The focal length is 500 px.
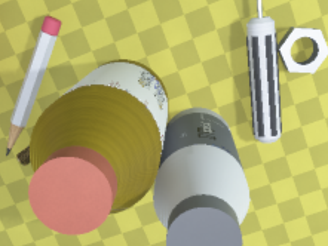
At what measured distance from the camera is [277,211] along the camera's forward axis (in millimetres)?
342

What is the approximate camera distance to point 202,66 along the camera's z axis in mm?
320

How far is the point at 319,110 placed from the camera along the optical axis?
12.73 inches

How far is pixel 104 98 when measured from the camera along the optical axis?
21.2 cm

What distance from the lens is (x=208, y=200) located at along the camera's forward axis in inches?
7.74

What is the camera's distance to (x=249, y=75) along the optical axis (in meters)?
0.310

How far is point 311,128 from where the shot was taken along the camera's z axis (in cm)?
32.6

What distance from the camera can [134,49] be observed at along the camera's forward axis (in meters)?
0.319
